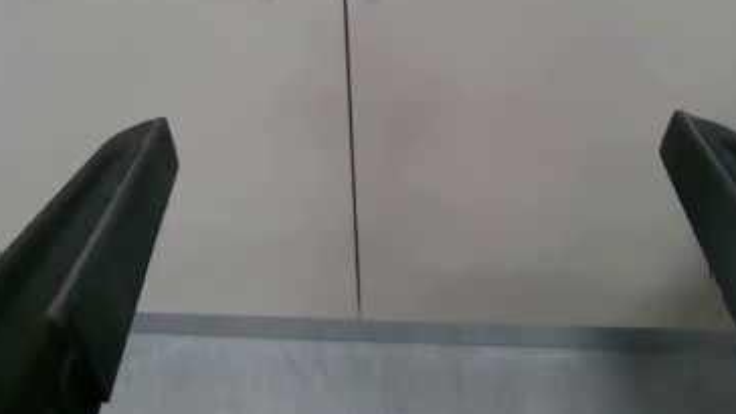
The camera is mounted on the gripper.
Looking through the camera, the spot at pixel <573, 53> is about 53 cm away.
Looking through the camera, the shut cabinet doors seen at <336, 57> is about 55 cm away.
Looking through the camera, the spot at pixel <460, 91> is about 57 cm away.
